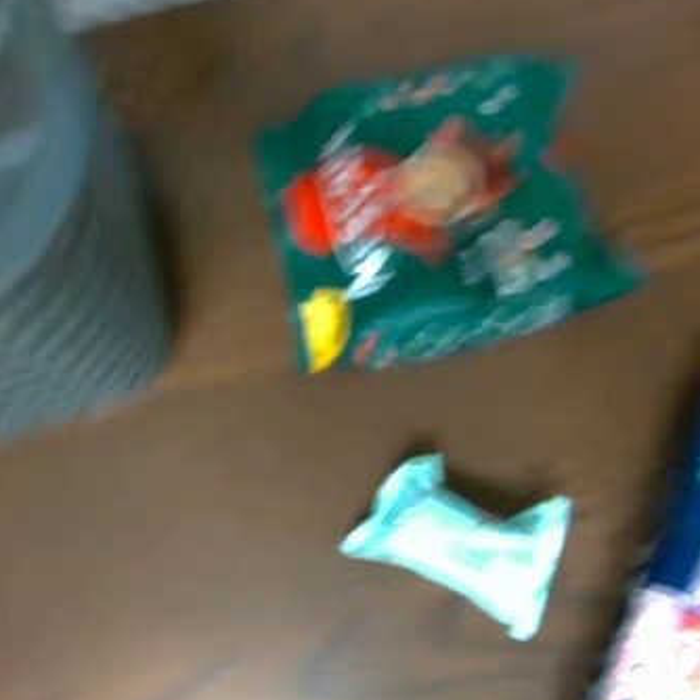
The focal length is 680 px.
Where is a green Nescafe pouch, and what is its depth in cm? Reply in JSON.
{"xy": [426, 208], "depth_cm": 45.3}
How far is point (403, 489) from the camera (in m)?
0.44
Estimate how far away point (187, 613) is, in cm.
45.5
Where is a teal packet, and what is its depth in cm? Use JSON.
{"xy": [460, 543], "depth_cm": 41.6}
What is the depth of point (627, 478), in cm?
46.3
